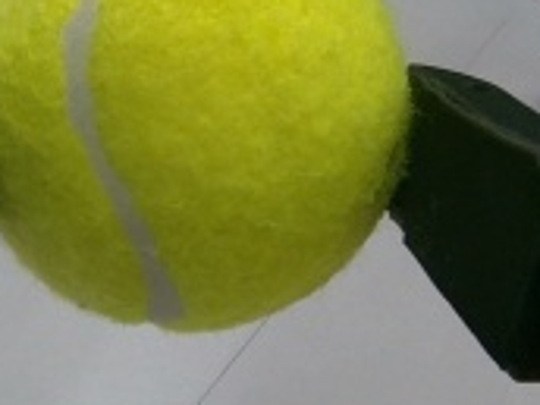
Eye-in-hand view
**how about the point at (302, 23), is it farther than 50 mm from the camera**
Yes

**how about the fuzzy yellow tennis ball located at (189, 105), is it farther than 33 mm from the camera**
Yes

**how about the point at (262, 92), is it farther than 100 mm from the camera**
No

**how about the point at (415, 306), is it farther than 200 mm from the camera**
Yes

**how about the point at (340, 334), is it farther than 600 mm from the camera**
No

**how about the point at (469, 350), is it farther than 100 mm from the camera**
Yes

